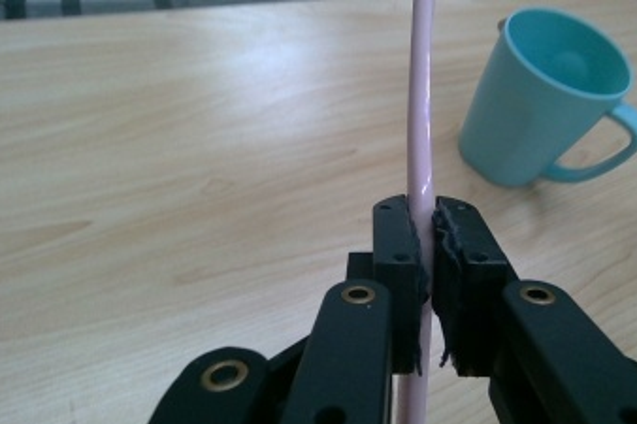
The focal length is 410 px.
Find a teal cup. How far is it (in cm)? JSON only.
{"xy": [545, 108], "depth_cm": 24.5}
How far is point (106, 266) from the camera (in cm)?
22.3
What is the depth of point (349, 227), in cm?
26.9
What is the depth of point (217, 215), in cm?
25.3
